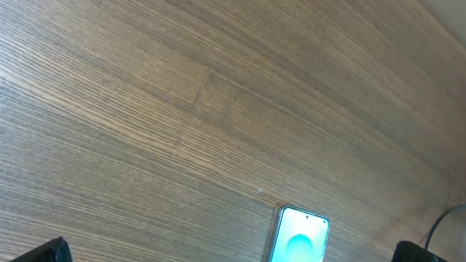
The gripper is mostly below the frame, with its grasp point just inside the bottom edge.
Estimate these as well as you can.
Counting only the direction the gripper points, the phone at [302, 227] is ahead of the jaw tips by 0.221 metres.
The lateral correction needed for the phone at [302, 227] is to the right.
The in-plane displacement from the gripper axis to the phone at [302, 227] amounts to 0.075 metres to the right and 0.181 metres down.
